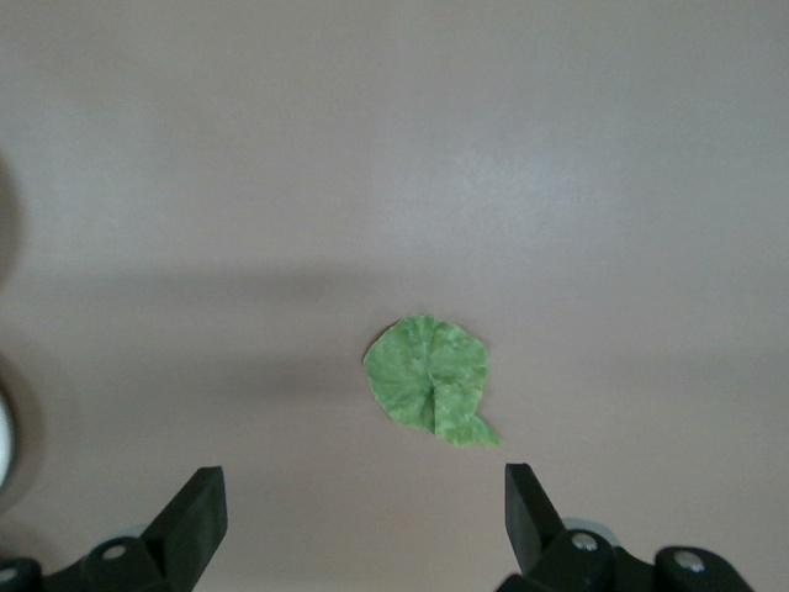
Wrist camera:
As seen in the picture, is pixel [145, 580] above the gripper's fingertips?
No.
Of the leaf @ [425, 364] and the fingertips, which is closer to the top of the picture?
The leaf @ [425, 364].
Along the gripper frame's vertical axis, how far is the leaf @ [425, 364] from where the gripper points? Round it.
0.03 metres down.
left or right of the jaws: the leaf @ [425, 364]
Right.
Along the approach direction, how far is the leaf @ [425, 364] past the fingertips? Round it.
0.27 metres.
